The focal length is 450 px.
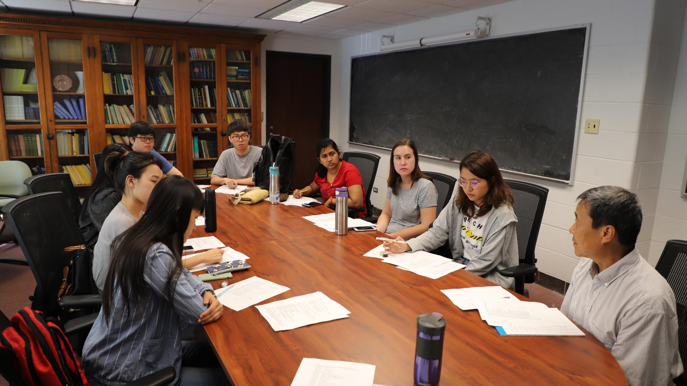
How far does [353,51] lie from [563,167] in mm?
3424

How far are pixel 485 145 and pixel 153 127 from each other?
12.0 ft

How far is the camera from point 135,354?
1412 mm

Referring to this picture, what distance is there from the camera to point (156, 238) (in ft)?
4.71

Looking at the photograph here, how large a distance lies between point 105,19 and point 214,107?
1.45 meters

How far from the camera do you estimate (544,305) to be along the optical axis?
1.63m

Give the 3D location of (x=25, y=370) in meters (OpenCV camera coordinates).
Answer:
(-0.76, 0.43, 1.08)

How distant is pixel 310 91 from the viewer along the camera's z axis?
6.42 m

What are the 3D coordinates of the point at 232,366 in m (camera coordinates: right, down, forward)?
(-0.31, 0.48, 1.25)

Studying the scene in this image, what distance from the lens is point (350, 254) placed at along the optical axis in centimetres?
219

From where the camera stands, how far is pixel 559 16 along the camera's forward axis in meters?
3.44

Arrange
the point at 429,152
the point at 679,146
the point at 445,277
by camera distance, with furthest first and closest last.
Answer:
the point at 429,152, the point at 679,146, the point at 445,277

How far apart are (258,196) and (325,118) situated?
3457mm

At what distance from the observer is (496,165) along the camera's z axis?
86.2 inches

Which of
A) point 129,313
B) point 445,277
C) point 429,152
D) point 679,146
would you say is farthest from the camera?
point 429,152

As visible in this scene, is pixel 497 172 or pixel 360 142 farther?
pixel 360 142

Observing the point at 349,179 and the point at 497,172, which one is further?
the point at 349,179

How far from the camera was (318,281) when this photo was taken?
6.05 feet

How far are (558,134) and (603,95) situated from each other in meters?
0.43

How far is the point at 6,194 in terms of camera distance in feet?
13.6

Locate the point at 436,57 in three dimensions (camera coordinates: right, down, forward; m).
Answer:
(0.96, -1.40, 4.67)

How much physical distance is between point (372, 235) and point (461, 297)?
3.05 feet

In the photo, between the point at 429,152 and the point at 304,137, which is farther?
the point at 304,137
